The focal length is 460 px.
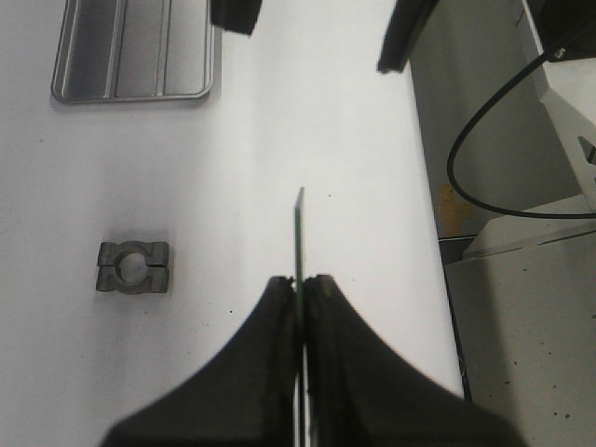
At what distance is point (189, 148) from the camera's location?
39.8 centimetres

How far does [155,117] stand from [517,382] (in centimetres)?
63.2

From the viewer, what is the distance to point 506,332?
0.717 m

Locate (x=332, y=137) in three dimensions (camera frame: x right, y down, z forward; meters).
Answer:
(0.030, -0.057, 0.399)

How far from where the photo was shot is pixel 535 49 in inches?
16.21

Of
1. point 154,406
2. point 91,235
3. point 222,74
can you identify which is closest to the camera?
point 154,406

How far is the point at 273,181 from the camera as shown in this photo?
38.6 centimetres

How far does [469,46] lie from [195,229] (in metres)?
1.145

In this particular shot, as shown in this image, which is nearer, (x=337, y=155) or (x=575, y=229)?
(x=337, y=155)

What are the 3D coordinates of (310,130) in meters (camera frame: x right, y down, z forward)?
(0.010, -0.063, 0.402)

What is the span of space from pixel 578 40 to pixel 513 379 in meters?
0.510

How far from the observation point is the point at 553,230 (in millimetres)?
700

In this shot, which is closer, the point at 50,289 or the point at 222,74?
the point at 50,289

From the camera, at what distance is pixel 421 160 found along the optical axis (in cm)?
38.8

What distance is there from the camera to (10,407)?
1.086 ft

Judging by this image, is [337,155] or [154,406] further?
[337,155]

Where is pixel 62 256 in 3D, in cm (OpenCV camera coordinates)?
(-18.8, 4.3, 36.7)

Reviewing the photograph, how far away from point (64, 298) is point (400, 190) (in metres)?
0.280

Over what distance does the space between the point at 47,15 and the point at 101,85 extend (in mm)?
105

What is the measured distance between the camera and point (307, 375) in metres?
0.099

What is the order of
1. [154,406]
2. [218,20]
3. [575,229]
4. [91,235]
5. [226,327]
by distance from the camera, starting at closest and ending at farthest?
[154,406] < [218,20] < [226,327] < [91,235] < [575,229]

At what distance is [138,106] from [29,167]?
0.343 feet

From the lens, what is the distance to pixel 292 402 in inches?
3.37
